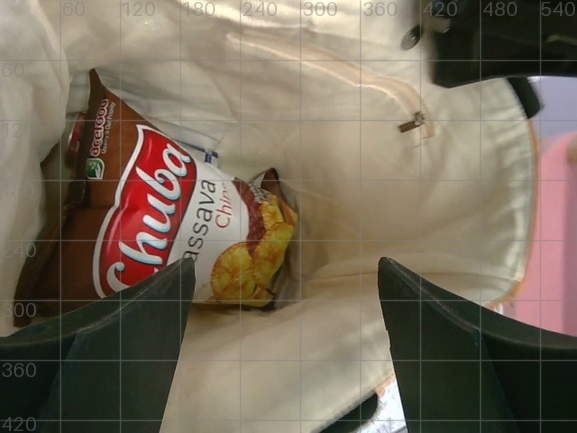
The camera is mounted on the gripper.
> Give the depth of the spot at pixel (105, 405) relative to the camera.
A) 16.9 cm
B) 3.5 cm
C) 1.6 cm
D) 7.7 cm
D
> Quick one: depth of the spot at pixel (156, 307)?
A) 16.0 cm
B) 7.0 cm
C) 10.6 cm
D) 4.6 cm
C
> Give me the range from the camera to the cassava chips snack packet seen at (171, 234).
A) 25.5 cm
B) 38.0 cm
A
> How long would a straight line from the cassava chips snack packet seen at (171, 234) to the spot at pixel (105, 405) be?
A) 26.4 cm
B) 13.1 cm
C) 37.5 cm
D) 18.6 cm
D
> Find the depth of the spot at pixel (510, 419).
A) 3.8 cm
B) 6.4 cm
B
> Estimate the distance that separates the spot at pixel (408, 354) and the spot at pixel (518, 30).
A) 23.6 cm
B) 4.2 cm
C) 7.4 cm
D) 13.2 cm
D
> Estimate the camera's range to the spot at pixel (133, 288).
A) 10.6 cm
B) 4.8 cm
A
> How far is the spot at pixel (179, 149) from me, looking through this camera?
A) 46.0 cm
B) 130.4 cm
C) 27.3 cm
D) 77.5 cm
C
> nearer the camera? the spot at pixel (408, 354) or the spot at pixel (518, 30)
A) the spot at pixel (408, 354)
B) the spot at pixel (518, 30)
A
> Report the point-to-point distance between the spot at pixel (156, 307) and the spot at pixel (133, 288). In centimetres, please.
0.9 cm
